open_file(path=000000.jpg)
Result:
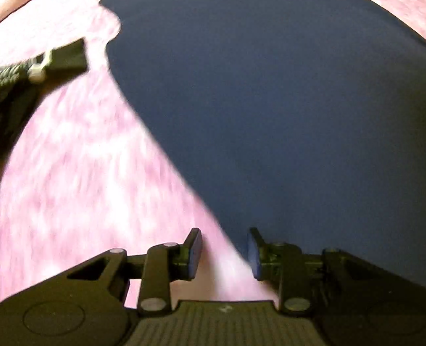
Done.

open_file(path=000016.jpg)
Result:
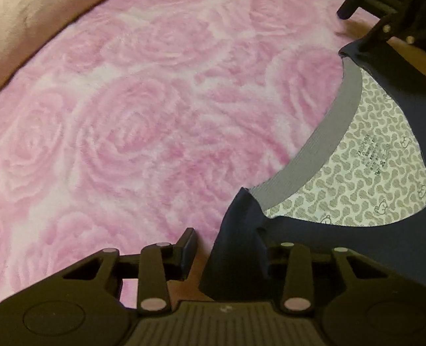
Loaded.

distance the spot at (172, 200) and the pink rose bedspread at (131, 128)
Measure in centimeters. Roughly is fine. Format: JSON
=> {"estimate_cm": 8}
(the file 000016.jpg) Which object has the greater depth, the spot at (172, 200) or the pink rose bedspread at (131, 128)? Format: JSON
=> {"estimate": "pink rose bedspread at (131, 128)"}
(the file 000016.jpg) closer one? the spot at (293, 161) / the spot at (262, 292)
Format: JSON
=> {"estimate": "spot at (262, 292)"}
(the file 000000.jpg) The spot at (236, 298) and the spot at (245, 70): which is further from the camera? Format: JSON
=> {"estimate": "spot at (245, 70)"}
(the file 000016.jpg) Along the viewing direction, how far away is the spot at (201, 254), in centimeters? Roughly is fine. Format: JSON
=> {"estimate_cm": 15}
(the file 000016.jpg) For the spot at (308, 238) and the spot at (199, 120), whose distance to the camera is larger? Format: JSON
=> {"estimate": "spot at (199, 120)"}
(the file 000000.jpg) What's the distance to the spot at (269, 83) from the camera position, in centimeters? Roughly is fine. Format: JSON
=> {"estimate_cm": 22}
